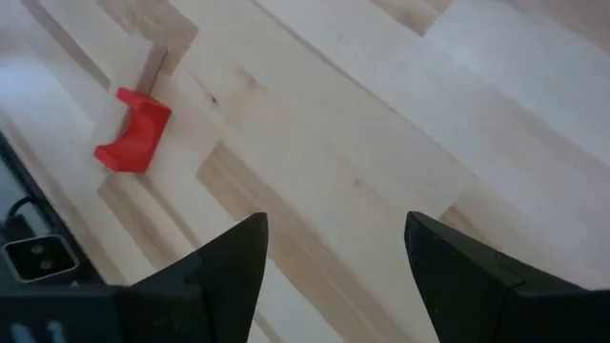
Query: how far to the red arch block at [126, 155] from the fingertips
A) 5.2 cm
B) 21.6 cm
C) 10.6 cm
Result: B) 21.6 cm
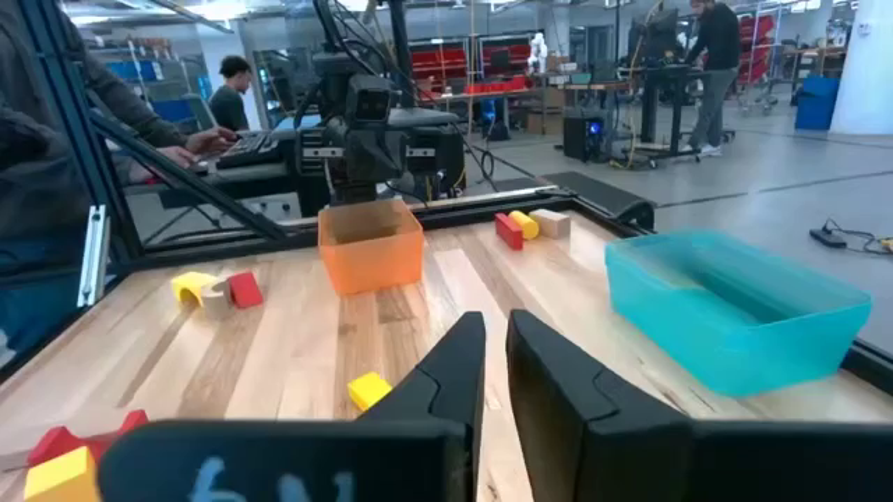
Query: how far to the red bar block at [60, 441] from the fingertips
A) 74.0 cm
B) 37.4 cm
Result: B) 37.4 cm
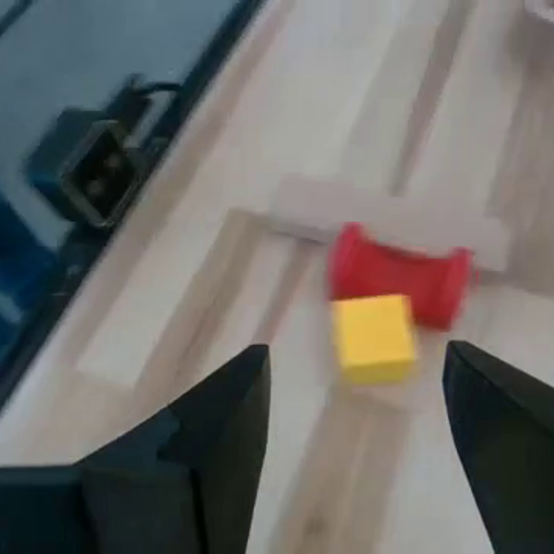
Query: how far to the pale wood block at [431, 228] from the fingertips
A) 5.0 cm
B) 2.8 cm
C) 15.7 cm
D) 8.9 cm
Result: C) 15.7 cm
